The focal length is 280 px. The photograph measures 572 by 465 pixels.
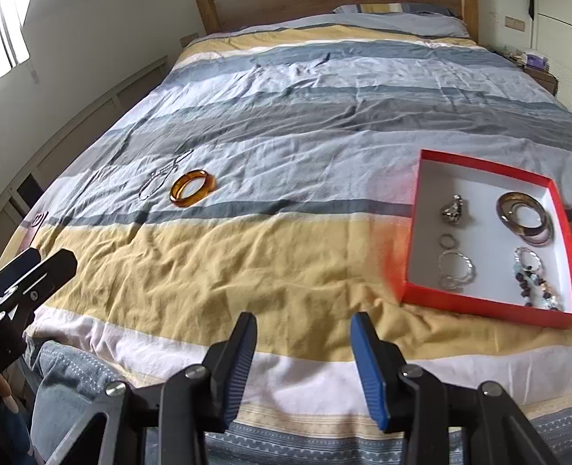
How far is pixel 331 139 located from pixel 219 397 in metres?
0.443

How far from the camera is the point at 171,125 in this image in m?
0.669

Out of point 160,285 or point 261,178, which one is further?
point 261,178

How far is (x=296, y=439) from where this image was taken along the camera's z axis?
17.2 cm

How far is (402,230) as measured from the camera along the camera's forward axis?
0.958ft

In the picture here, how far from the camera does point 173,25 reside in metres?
1.587

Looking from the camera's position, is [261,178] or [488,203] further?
[261,178]

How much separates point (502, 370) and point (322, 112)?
0.527 meters

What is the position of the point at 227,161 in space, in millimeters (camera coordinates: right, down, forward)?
(-101, -123, 463)

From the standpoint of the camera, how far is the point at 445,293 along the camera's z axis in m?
0.203

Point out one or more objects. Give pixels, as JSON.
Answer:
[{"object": "tray", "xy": [412, 253]}]

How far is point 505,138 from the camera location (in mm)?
359

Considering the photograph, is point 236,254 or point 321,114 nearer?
point 236,254

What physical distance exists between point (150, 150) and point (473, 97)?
0.788 m

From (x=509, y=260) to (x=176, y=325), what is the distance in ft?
1.225

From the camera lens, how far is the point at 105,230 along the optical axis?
0.426 m

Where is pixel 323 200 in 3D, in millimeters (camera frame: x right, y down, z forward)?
(48, -42, 352)

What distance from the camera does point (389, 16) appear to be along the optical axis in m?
1.115
